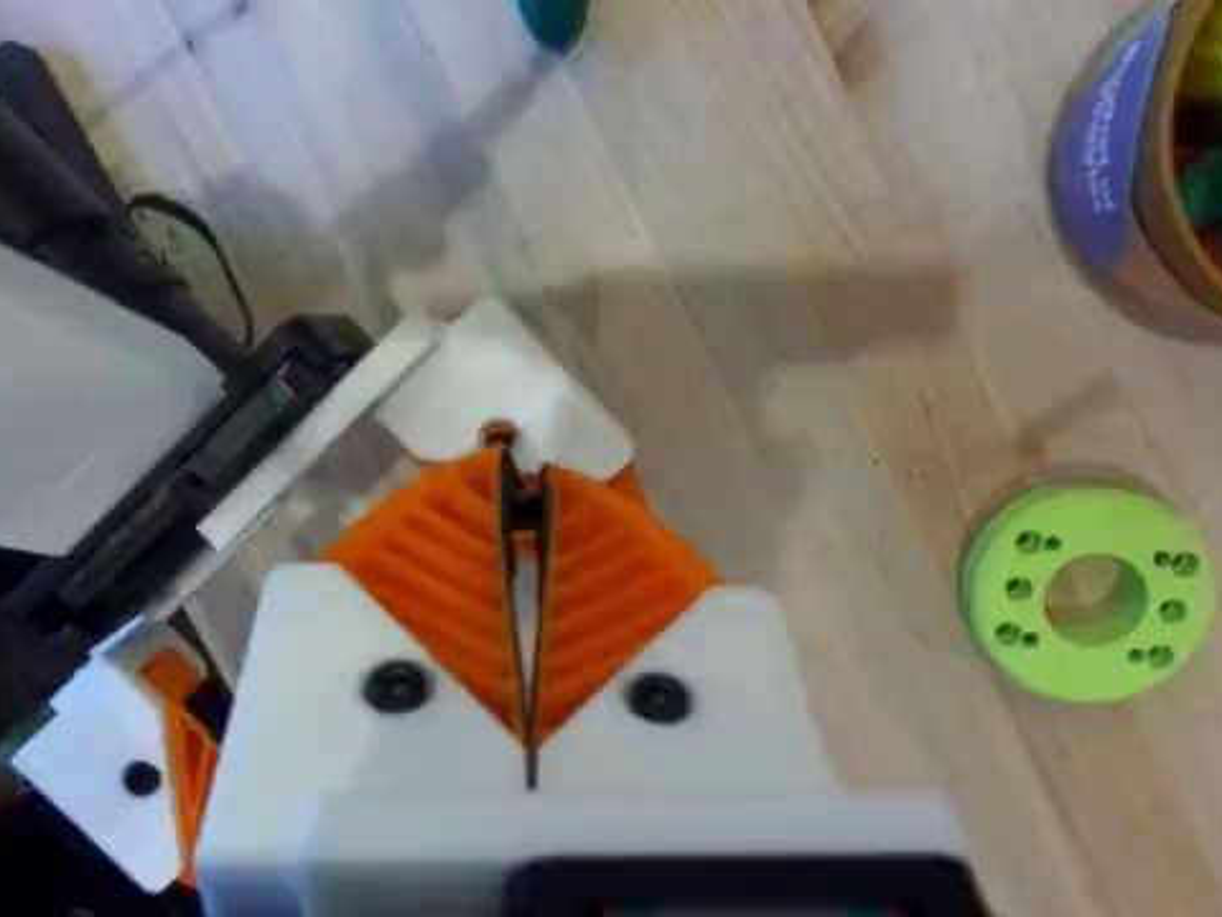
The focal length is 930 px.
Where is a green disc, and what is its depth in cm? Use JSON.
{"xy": [1103, 658], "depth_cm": 36.6}
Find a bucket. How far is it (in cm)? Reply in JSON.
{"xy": [1116, 187], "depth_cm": 29.6}
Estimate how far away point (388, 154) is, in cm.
39.0
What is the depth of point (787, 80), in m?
0.366
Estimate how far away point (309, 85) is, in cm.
39.0
